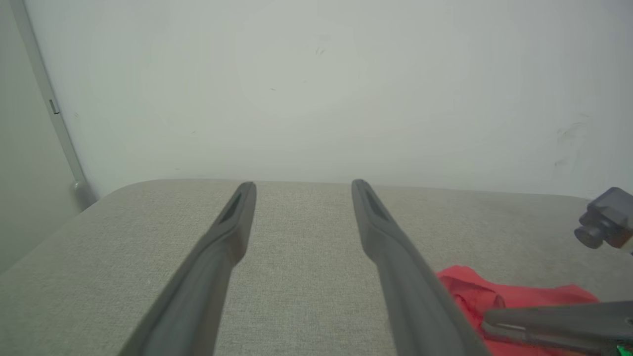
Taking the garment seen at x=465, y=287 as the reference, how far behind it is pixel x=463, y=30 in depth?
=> 33.4 cm
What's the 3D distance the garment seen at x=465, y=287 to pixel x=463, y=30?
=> 58.3 cm
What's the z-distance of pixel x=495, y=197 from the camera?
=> 49.8 cm
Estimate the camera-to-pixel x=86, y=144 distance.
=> 64.7 cm
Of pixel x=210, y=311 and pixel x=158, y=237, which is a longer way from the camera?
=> pixel x=158, y=237
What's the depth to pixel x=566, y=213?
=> 45.0 cm
